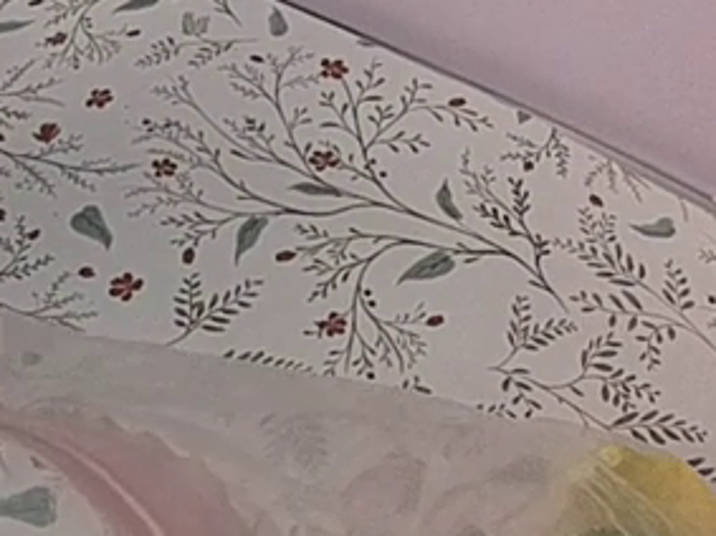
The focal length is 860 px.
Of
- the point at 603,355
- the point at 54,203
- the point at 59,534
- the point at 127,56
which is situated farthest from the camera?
the point at 127,56

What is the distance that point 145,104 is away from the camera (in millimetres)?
504

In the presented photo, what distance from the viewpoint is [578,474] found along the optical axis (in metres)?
0.365

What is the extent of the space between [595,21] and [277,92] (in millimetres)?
194

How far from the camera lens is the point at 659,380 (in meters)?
0.413

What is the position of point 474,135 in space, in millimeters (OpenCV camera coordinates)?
(69, -76, 498)

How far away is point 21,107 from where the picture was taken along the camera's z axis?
49.9 centimetres

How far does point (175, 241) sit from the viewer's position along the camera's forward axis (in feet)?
1.466

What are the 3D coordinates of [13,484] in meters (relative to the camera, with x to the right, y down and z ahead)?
(-0.155, 0.101, 0.365)

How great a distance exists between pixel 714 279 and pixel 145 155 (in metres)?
0.327

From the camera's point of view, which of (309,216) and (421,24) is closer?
(309,216)

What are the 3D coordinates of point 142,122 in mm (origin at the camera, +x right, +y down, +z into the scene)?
(-127, -87, 495)

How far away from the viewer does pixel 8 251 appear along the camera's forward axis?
43.8 centimetres

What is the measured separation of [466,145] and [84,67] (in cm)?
24.5

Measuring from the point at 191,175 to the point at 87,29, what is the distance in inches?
6.11

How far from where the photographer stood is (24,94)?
1.660 ft

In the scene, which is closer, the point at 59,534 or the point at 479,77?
the point at 59,534

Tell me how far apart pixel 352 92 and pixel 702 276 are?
0.755ft

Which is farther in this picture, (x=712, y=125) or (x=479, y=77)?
(x=479, y=77)

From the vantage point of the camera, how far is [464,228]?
0.460 meters

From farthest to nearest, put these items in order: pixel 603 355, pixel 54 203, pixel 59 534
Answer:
pixel 54 203, pixel 603 355, pixel 59 534

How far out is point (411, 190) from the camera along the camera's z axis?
47.3 cm

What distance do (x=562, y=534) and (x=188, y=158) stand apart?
28.7 cm
